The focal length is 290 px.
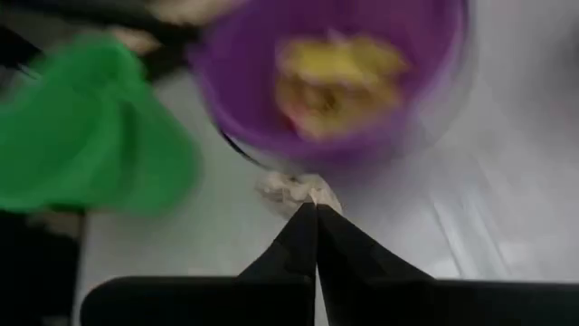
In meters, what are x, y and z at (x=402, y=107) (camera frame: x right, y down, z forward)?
(0.056, -0.029, 0.148)

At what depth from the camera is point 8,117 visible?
0.888ft

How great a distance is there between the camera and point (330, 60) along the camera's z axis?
0.676 ft

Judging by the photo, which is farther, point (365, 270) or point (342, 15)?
point (342, 15)

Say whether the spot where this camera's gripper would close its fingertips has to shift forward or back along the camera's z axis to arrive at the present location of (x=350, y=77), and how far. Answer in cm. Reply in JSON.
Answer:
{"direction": "forward", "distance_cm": 9.0}

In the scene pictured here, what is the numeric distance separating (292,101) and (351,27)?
0.270 ft

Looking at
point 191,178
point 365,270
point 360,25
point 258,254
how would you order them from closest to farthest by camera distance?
point 365,270 < point 360,25 < point 258,254 < point 191,178

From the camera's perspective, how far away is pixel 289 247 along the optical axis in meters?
0.070

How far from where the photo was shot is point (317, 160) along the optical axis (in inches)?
6.62

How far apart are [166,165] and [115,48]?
0.115m

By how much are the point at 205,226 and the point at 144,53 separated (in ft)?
0.982

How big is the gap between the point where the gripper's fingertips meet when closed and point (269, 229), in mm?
187

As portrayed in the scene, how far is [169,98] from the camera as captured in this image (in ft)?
1.359

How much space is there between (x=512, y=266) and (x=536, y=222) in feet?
0.125

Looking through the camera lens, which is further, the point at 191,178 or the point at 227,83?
the point at 191,178

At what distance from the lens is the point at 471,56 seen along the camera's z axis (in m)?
0.281

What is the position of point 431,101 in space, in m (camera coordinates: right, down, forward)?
(0.073, -0.033, 0.152)

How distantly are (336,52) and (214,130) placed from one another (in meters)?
0.204

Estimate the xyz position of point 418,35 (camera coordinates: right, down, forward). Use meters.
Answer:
(0.088, -0.089, 0.203)

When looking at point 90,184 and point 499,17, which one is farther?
point 499,17

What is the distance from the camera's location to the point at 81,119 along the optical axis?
1.055 ft

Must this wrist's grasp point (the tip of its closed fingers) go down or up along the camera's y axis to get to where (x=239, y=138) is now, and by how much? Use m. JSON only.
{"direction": "up", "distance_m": 0.034}

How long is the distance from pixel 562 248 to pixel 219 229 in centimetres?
28.4

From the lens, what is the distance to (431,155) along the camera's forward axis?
0.853 ft

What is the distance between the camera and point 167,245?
32.0cm

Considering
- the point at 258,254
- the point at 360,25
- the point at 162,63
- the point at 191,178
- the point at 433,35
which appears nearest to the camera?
the point at 433,35

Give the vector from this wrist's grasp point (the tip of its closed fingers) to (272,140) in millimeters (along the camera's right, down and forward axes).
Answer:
(-21, -32, 55)
